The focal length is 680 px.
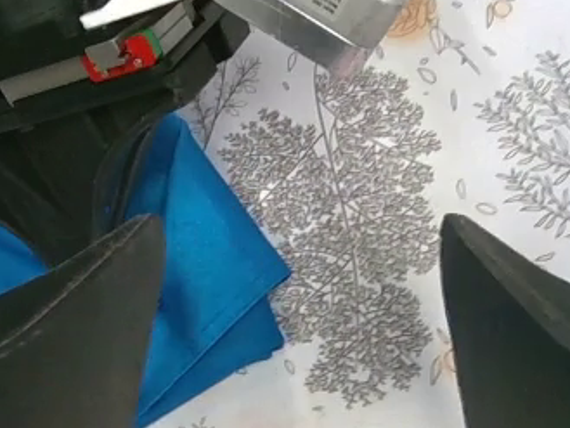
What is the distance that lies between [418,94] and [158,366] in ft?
0.48

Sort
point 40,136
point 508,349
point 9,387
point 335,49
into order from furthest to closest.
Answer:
point 40,136 → point 335,49 → point 508,349 → point 9,387

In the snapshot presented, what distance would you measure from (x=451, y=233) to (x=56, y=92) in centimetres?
10.7

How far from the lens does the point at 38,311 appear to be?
94mm

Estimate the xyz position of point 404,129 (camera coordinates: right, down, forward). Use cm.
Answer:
(4.8, -3.4, 27.2)

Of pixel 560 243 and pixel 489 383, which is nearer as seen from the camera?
pixel 489 383

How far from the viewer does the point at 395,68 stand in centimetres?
27.8

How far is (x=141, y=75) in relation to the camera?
0.17m

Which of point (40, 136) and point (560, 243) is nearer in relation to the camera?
point (40, 136)

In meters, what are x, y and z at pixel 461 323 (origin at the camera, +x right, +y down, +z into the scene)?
(0.034, 0.020, 0.131)

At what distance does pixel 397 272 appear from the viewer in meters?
0.26

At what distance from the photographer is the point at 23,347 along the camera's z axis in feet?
0.27

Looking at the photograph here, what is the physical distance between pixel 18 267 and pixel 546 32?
0.24m

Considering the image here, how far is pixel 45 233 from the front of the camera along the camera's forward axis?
9.50 inches

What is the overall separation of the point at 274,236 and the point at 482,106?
0.10 metres

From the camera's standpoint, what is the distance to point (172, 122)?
280 mm

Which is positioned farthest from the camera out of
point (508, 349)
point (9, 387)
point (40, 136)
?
point (40, 136)

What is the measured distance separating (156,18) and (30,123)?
5.3 cm

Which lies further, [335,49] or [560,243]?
[560,243]

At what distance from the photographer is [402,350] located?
0.26 m

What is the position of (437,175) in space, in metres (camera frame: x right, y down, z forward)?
(0.060, -0.015, 0.267)

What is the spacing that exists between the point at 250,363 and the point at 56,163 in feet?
0.33

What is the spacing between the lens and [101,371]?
110 millimetres
